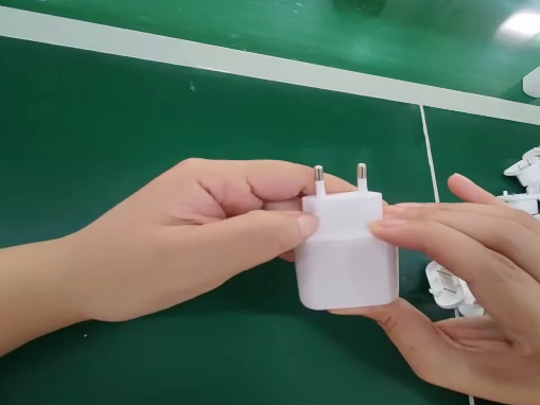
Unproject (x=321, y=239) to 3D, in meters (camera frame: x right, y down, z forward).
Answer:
(0.022, 0.021, 0.145)

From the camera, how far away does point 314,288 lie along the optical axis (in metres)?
0.154

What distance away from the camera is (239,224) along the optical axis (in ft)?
0.395

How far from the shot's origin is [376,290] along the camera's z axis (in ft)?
0.490

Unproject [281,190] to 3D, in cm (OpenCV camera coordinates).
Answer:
(0.6, -0.7, 14.7)

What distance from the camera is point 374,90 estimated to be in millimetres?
320

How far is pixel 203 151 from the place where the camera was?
27.6 centimetres

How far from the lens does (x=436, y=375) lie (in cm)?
14.6

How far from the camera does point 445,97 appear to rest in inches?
13.16

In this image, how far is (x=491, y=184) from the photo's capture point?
298 mm

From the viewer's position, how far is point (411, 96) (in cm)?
32.6

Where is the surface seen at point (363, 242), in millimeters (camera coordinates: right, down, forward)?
(40, 23, 141)
